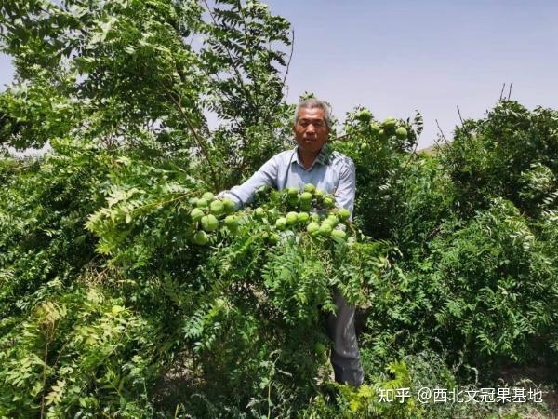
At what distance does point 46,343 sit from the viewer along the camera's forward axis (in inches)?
91.9

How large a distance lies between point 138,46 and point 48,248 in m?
1.73

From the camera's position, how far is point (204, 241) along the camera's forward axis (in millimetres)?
2145

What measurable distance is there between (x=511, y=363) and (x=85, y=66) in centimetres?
400

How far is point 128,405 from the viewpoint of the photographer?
7.50 feet

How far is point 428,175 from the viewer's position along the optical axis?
3951 millimetres

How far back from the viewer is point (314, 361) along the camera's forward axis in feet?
8.52

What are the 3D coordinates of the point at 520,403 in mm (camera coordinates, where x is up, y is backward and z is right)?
(-1371, -3094, 1706)

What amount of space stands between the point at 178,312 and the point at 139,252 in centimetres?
39

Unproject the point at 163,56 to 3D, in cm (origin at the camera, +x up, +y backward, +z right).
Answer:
(102, -292, -77)

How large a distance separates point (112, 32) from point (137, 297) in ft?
4.94

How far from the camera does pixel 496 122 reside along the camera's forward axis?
425 centimetres

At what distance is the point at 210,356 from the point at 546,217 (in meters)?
2.70

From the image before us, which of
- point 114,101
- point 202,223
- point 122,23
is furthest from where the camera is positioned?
point 114,101

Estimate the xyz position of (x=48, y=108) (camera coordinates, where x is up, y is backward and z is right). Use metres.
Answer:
(0.75, -3.24, -1.71)

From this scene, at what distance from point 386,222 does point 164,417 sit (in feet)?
7.81

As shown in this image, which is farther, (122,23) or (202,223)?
(122,23)

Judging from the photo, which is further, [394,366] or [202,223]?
[394,366]

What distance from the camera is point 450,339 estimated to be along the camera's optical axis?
3416mm

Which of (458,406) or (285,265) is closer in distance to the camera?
(285,265)

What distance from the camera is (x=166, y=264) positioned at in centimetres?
246

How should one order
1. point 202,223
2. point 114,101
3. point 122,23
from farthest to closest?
point 114,101, point 122,23, point 202,223

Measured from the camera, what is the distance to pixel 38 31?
2436 millimetres
